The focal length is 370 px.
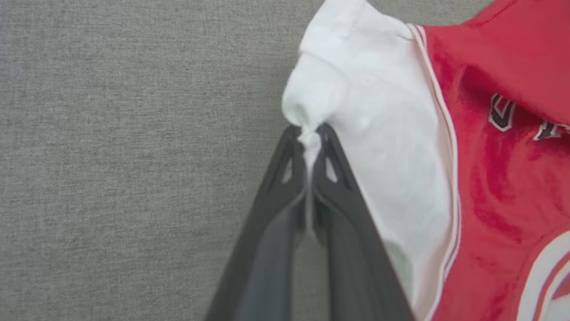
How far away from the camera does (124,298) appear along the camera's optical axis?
169 millimetres

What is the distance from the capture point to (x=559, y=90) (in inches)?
8.82

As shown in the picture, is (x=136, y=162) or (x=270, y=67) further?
(x=270, y=67)

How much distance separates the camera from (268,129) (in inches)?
7.77

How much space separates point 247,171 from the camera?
0.625 feet

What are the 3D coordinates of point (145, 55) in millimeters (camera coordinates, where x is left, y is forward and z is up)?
(74, 191, 56)

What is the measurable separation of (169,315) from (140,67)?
0.121 m

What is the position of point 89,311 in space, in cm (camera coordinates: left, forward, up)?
(8.3, 16.6, -6.4)

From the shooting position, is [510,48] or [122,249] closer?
[122,249]

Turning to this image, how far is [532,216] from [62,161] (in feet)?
0.850

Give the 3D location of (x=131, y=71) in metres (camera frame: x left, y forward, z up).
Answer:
(0.080, 0.187, 0.046)

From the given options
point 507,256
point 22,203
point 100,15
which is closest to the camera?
point 22,203

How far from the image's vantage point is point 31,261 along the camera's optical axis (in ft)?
0.535

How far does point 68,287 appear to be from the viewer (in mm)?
165

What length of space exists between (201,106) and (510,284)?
19.5 cm

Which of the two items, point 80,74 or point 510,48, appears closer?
point 80,74

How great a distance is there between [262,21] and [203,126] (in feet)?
0.245

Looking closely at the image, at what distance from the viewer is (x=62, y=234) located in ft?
0.549

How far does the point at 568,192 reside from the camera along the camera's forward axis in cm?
23.2

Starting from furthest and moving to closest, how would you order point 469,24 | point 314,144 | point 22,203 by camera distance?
point 469,24 → point 22,203 → point 314,144

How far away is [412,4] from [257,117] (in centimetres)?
14.2

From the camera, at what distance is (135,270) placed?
0.172m

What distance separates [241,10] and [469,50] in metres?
0.142
